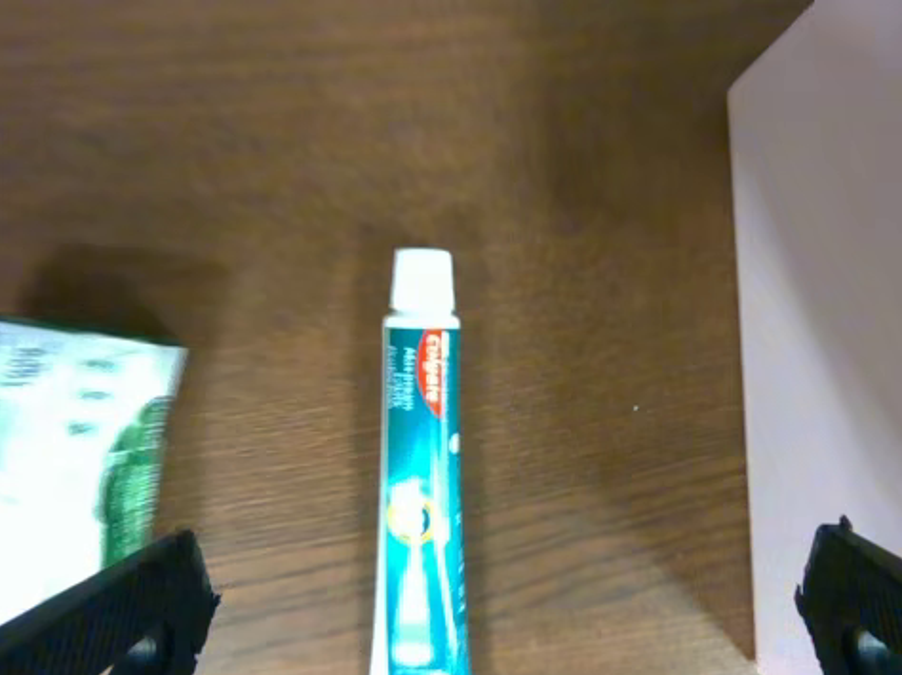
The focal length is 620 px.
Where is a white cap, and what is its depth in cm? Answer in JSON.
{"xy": [423, 282], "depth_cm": 17.8}
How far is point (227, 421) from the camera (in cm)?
19.3
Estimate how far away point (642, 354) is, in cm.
19.9
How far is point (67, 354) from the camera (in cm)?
16.3
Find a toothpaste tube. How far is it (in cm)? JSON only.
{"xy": [419, 655], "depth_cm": 18.1}
